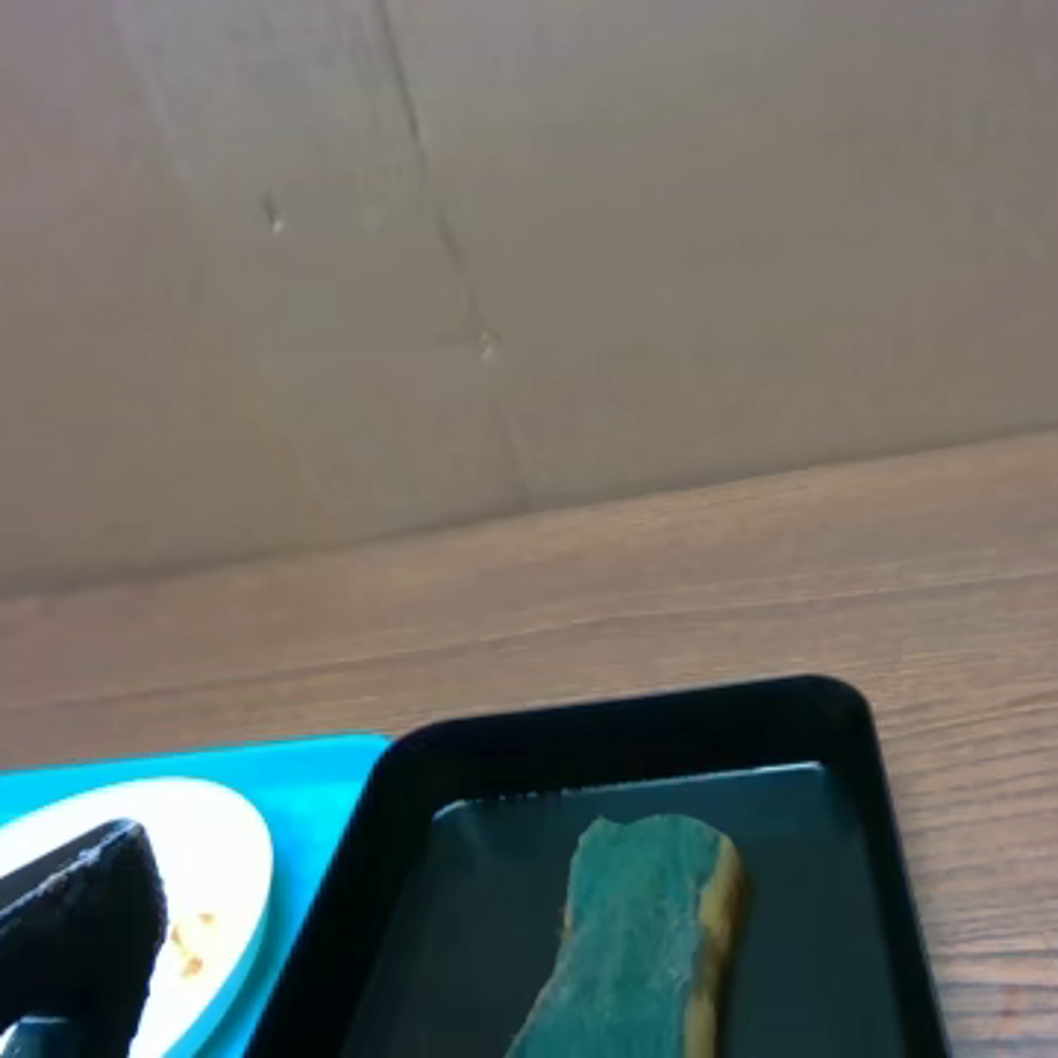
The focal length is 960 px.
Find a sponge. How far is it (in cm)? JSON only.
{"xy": [656, 871], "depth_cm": 29.8}
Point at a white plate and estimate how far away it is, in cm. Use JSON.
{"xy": [204, 827], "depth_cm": 38.4}
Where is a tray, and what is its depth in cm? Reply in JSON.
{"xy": [421, 959], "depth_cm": 32.3}
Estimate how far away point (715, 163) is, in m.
0.55
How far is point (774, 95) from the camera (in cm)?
52.6
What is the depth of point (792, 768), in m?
0.36
